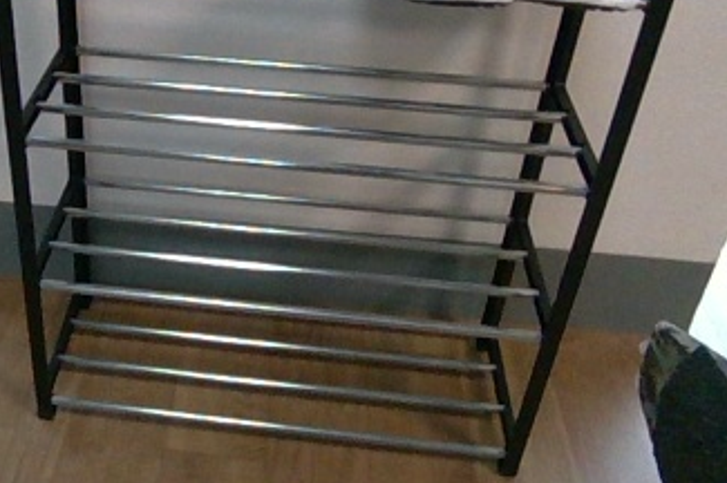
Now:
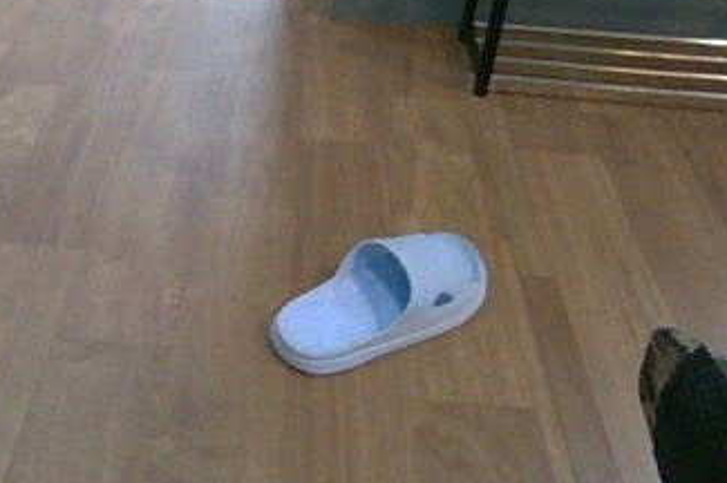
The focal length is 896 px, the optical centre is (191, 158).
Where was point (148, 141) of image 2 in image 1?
hidden
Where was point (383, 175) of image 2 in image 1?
hidden
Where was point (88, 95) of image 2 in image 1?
hidden
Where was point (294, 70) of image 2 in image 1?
hidden
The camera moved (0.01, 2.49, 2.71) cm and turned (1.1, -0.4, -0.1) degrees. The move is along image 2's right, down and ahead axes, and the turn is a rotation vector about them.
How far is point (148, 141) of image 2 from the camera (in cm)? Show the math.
Match in image 1: hidden, so can't triangulate
Estimated depth ~ 110.3 cm
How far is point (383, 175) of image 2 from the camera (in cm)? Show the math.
Match in image 1: hidden, so can't triangulate
Estimated depth ~ 103.7 cm
